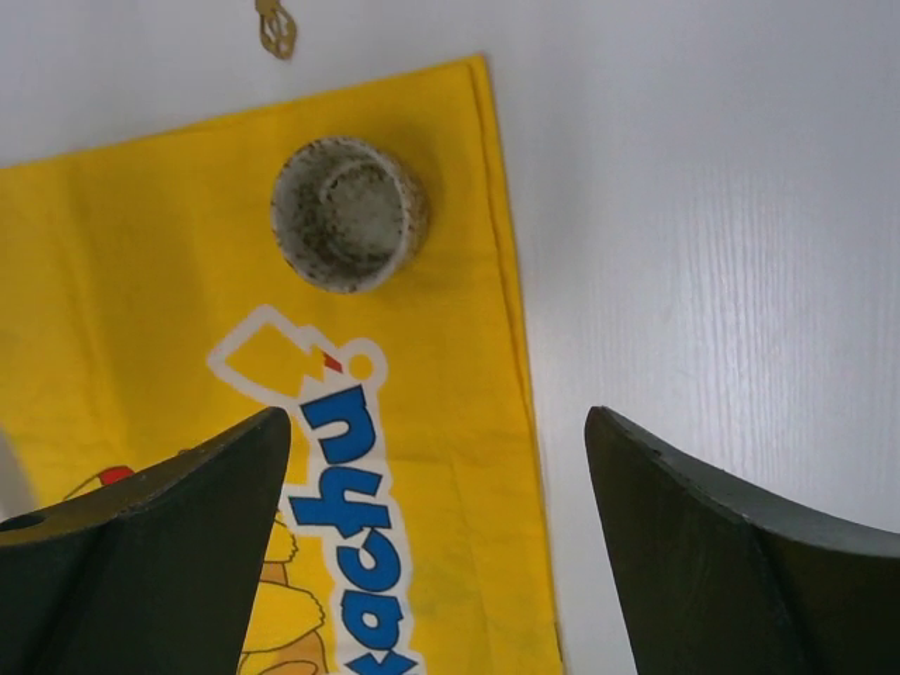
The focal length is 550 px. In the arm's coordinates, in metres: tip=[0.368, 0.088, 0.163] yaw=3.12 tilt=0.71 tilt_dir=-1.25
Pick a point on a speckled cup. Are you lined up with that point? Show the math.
Speckled cup: pixel (348, 214)
Spot straight below the gripper: (517, 323)
Error right in the image ≈ -0.090 m
Error up in the image ≈ 0.055 m
Image right, in the arm's axes = (cos(yaw), sin(yaw)) = (cos(3.12), sin(3.12)) = (-1.000, 0.022)
Image up, in the arm's axes = (-sin(yaw), cos(yaw)) = (-0.022, -1.000)
Move = error right × image right + error up × image up = -0.090 × (-1.000, 0.022) + 0.055 × (-0.022, -1.000) = (0.089, -0.057) m
Goal = tip + move = (0.368, 0.088) + (0.089, -0.057) = (0.457, 0.031) m
Distance to move = √(0.089² + (-0.057)²) = 0.106 m
Lined up (within 0.02 m)? 0.106 ≥ 0.02, so no
